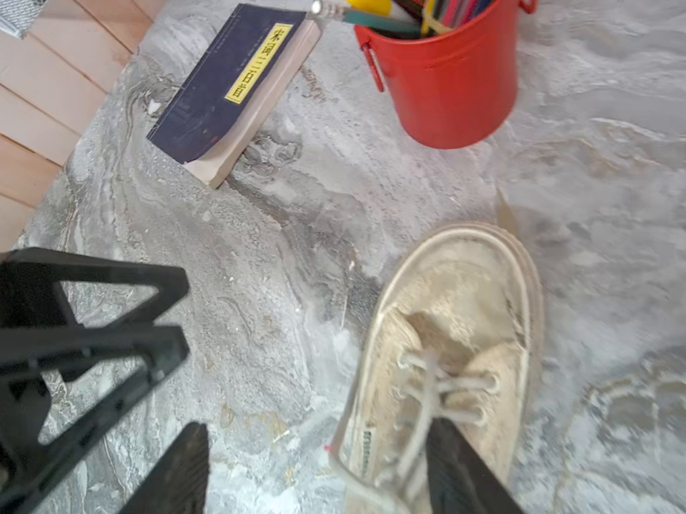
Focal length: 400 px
Query: To turn away from the dark blue book, should the wrist camera pan right or left?
Result: right
Query: Is the dark blue book most distant from the right or left edge of the photo?
Result: right
